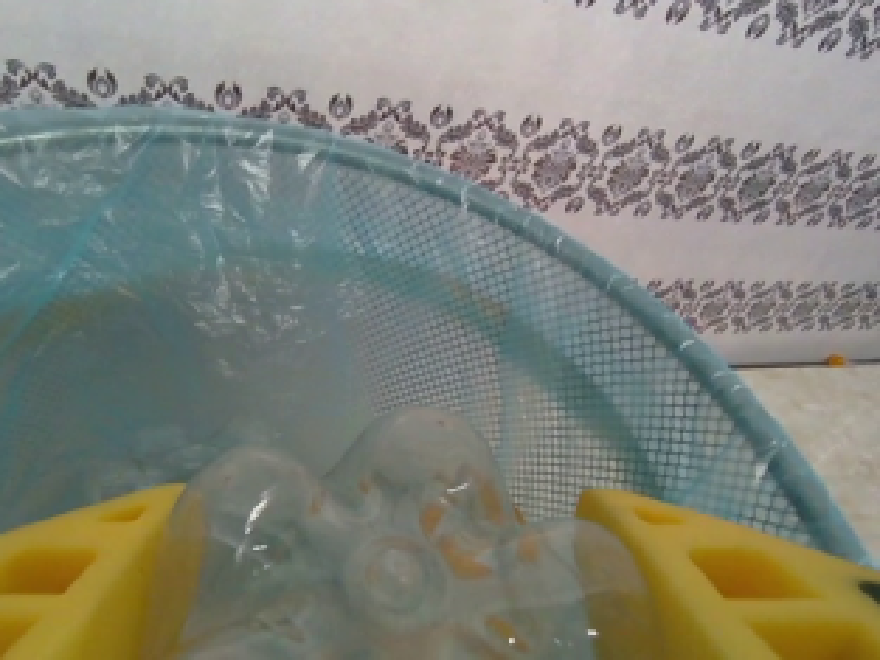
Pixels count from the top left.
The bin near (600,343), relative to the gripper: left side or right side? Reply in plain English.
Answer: For alignment with the bin near (600,343), the direction of travel is right.
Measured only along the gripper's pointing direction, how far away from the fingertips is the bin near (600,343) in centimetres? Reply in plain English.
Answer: The remaining forward travel before the fingers are even with the bin near (600,343) is 8.8 centimetres.
